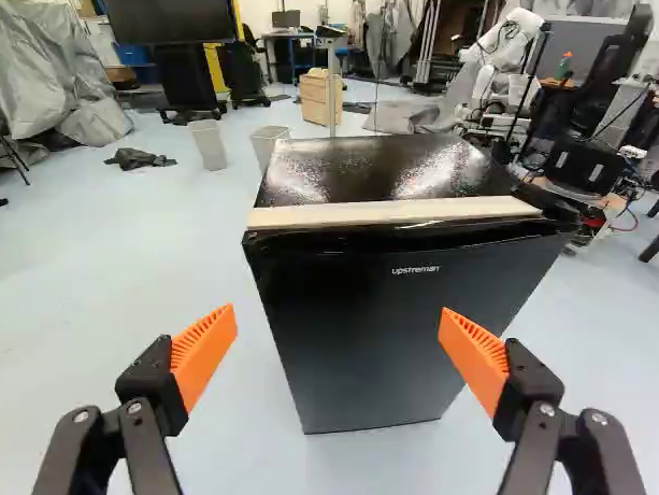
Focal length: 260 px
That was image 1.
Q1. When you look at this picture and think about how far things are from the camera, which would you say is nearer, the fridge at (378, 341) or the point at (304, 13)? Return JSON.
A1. {"answer": "fridge at (378, 341)"}

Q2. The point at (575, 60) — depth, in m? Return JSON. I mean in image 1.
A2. {"answer_m": 2.19}

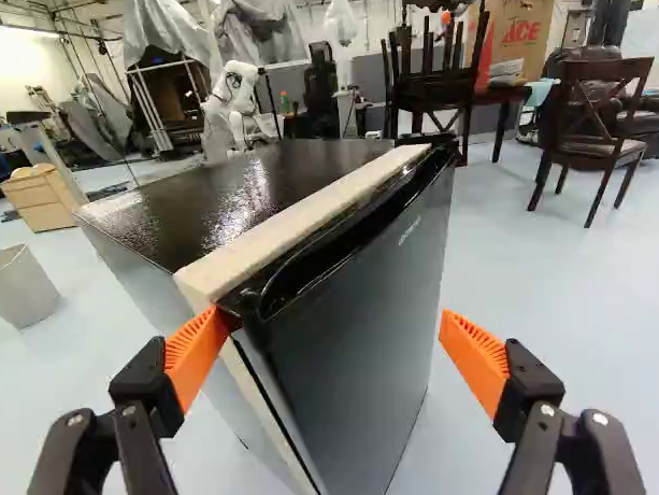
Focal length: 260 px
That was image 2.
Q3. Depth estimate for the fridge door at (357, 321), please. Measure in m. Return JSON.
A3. {"answer_m": 0.27}

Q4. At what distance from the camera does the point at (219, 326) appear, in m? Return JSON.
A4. {"answer_m": 0.16}

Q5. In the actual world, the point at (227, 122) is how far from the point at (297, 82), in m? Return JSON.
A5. {"answer_m": 1.10}

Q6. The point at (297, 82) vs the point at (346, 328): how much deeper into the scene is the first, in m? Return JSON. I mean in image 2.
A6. {"answer_m": 2.76}

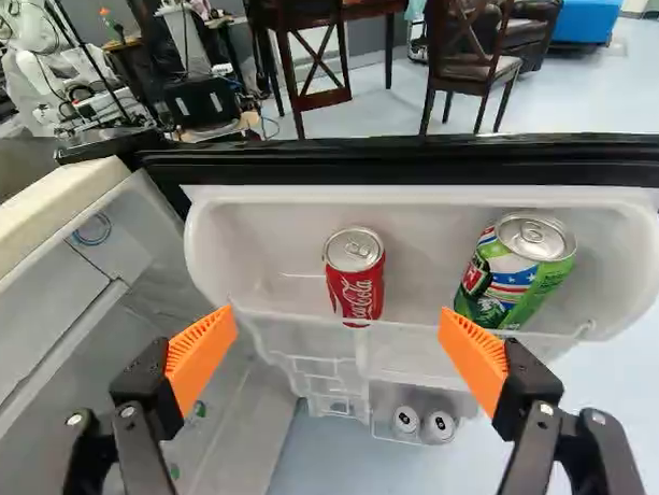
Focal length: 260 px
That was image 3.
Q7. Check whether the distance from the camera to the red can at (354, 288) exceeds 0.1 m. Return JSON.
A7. {"answer": true}

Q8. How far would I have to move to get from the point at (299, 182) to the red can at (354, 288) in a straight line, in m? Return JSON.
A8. {"answer_m": 0.10}

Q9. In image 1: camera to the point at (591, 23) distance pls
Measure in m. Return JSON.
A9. {"answer_m": 2.05}

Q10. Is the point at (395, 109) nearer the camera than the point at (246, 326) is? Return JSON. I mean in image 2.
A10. {"answer": false}

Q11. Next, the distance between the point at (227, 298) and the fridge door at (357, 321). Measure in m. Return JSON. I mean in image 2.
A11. {"answer_m": 0.14}

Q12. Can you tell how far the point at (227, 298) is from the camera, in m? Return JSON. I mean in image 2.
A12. {"answer_m": 0.17}

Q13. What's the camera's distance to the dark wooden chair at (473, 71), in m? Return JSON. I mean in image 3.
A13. {"answer_m": 1.39}

